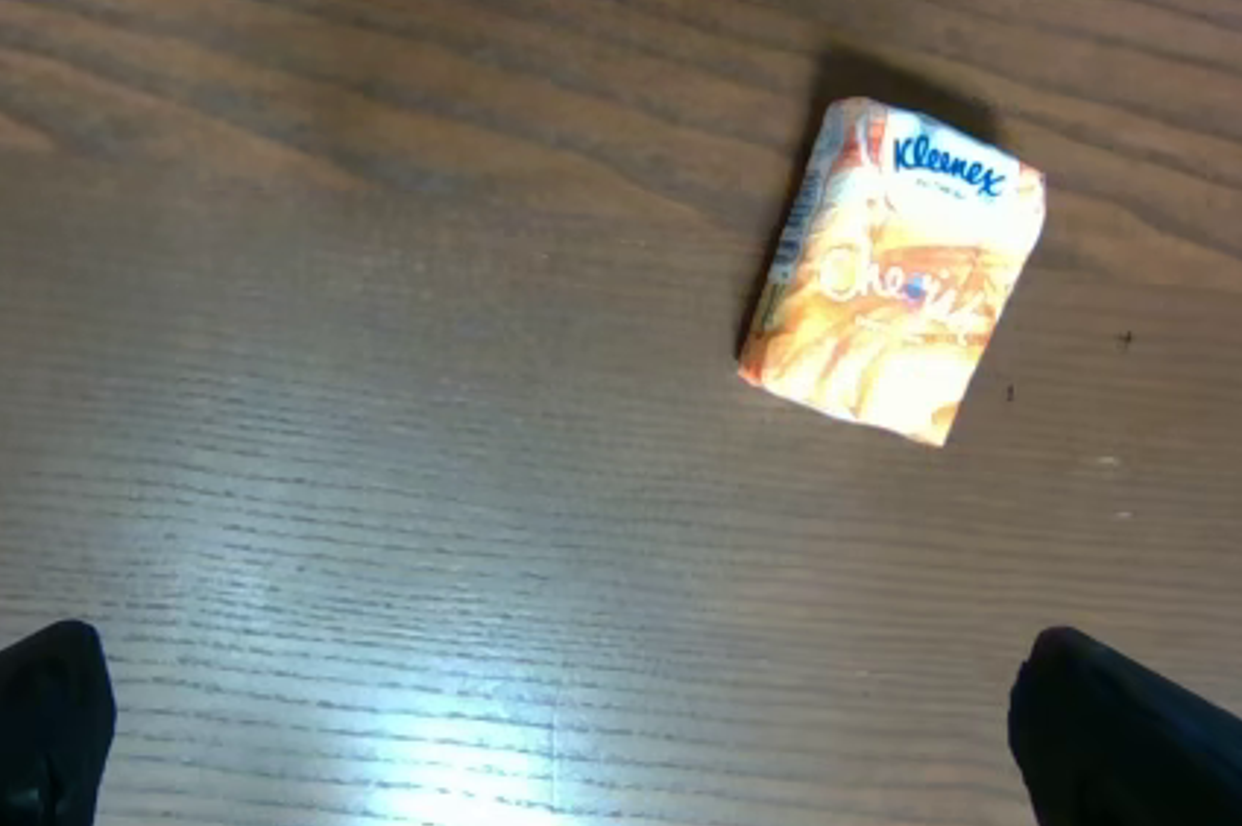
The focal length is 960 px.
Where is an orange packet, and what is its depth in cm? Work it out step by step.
Pixel: (918, 209)
Edges: (843, 417), (948, 131)
Apparent size = √((948 - 843)² + (417 - 131)²) = 305 px
True size ≈ 7.4 cm
Distance from the camera = focal length · true size / apparent size = 960 · 7.4 / 305 = 23.3 cm
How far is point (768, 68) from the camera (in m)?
0.245
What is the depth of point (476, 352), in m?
0.245
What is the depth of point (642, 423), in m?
0.253
